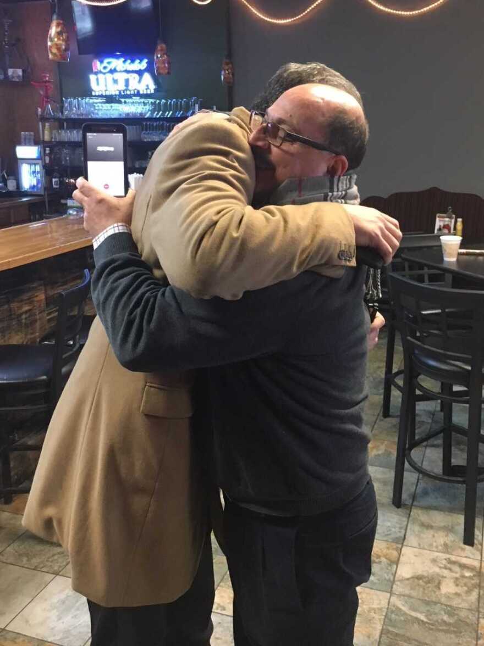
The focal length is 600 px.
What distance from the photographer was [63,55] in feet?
15.1

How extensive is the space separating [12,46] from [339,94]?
738 cm

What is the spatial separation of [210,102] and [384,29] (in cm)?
190

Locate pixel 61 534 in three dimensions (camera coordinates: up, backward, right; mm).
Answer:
(-427, -1204, -364)

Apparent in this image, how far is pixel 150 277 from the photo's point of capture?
1.01m

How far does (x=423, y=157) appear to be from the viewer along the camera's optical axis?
5.57 m

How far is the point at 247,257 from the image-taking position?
2.76 ft

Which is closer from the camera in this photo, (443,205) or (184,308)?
(184,308)

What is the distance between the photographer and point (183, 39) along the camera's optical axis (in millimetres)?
6293

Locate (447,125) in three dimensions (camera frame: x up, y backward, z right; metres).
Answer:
(1.79, -5.42, 1.87)

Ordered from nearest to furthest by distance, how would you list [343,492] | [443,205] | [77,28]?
[343,492]
[443,205]
[77,28]

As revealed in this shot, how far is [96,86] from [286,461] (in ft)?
21.6

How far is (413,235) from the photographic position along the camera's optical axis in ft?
12.6

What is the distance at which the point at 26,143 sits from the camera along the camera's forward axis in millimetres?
7203

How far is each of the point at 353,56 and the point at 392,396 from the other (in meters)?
3.39

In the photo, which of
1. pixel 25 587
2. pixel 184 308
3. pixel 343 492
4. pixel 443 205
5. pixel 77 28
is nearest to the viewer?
pixel 184 308

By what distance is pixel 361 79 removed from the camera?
557 centimetres

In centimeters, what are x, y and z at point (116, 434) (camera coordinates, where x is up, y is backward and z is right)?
(-20, -108, -23)

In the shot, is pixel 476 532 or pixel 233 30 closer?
pixel 476 532

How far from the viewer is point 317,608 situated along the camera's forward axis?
1.12 m

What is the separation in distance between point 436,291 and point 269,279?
5.10 ft

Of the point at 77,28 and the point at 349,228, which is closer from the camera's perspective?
the point at 349,228

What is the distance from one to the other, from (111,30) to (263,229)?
20.9 feet
